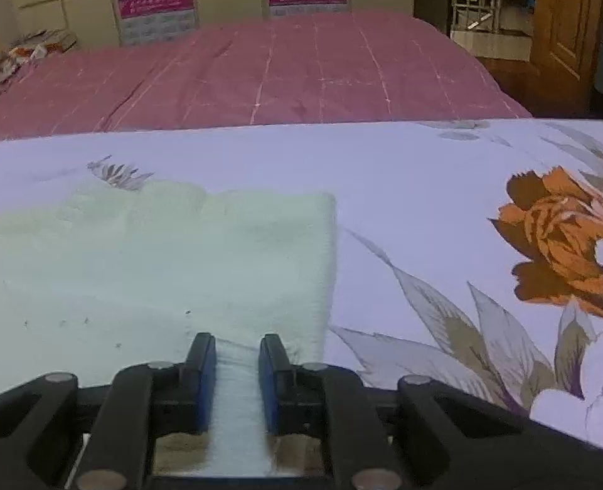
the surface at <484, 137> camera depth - 288 millimeters
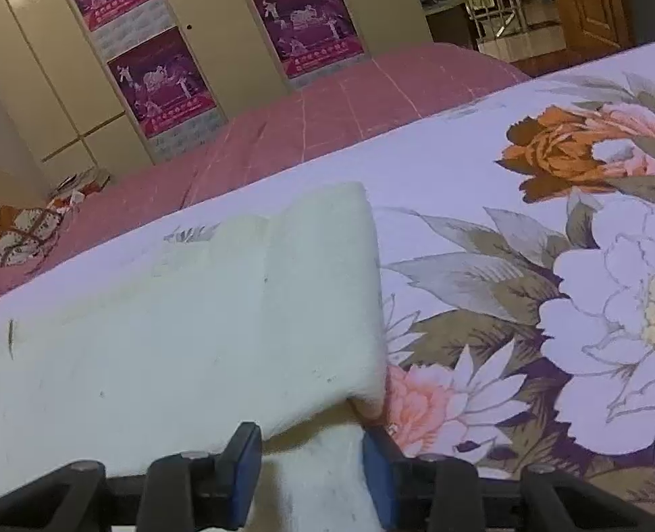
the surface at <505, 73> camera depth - 1208 millimeters
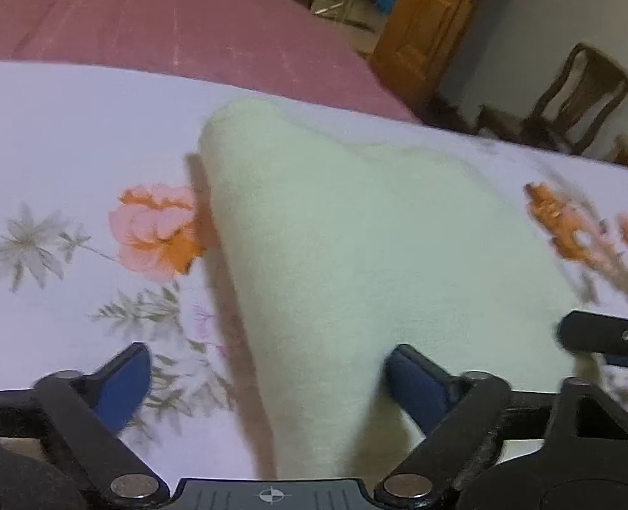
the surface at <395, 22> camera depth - 3128 millimeters
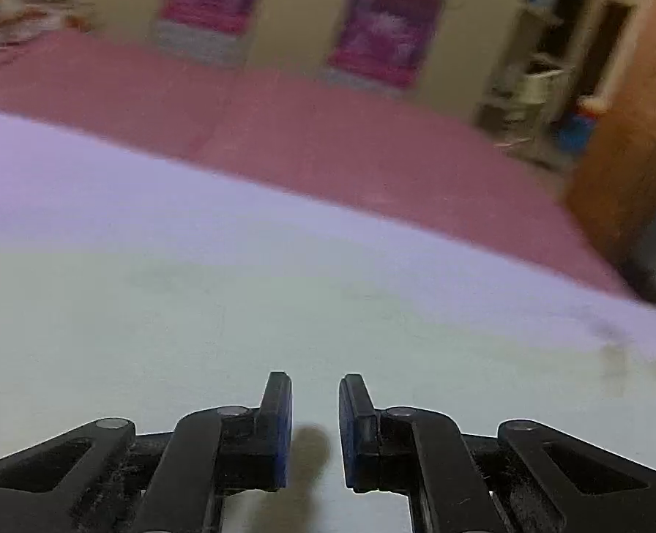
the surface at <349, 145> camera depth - 1108 millimeters
